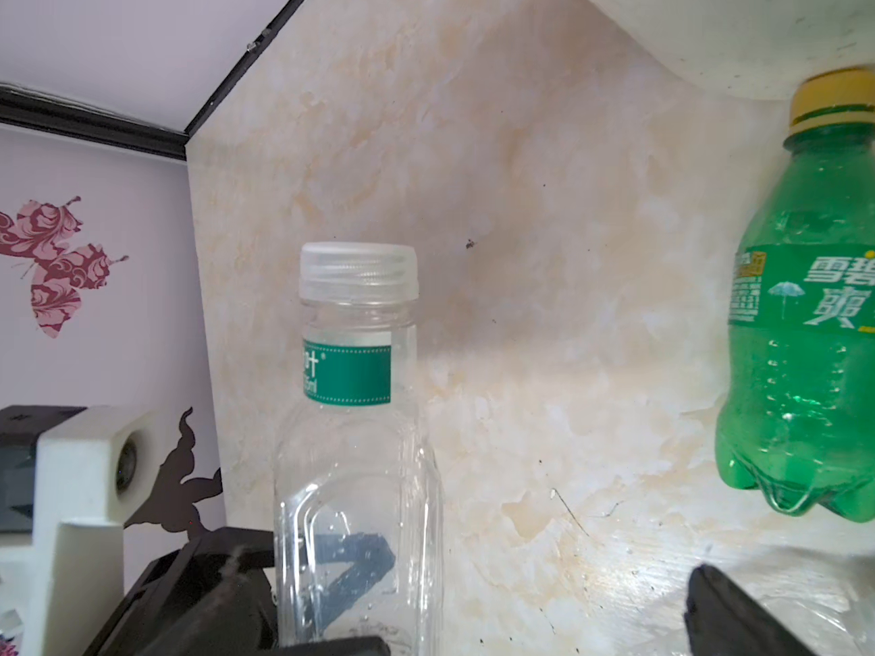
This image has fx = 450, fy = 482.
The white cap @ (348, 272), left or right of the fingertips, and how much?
37 millimeters left
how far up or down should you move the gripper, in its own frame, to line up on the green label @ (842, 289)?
28 millimeters up
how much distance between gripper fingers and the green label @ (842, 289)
approx. 165 millimeters
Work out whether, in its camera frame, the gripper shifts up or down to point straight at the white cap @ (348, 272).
up
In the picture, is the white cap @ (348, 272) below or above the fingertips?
above
